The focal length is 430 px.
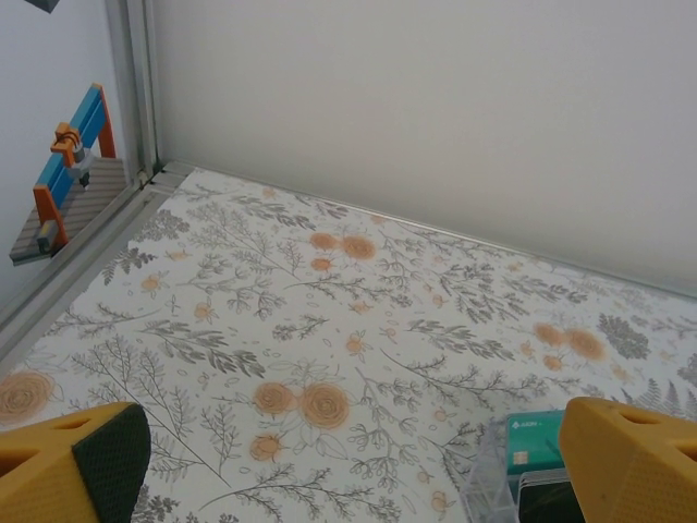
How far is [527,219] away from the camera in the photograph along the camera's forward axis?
581 millimetres

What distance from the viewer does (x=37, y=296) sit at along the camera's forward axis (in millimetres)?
388

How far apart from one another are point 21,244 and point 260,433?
303mm

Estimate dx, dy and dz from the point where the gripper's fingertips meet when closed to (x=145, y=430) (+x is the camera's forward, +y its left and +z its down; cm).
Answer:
(0.1, 4.6, 0.3)

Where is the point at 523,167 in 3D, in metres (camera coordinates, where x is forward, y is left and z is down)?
(0.536, -0.225, -0.119)

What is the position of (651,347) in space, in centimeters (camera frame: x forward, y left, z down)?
(47.0, -34.1, 9.4)

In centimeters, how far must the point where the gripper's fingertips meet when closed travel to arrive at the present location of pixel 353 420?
26.0

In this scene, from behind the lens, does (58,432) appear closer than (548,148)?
Yes

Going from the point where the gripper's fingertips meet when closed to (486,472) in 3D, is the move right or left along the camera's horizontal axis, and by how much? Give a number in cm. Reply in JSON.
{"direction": "right", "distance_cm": 9.8}

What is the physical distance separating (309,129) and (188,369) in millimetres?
346

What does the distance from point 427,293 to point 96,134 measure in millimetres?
409

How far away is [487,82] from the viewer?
0.480 m

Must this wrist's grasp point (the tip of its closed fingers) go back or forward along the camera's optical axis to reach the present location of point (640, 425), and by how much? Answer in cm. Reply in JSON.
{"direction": "back", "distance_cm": 1.8}

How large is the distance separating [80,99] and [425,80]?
14.62 inches

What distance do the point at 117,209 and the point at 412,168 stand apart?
367 mm

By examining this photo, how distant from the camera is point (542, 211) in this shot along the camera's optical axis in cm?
57.0

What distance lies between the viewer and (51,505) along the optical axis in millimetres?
67

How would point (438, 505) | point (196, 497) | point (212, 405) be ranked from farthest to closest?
point (212, 405)
point (438, 505)
point (196, 497)

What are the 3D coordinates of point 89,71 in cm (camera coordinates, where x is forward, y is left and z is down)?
(43.9, 26.3, -19.7)

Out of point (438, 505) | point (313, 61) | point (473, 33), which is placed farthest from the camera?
point (313, 61)

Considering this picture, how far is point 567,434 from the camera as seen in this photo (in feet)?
0.298

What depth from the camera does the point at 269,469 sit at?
29.8cm

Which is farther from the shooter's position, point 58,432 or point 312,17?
point 312,17

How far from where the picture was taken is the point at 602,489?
0.259 feet

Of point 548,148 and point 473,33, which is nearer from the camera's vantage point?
point 473,33

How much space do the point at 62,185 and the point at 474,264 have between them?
0.466 meters

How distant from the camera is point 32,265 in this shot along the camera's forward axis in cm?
42.8
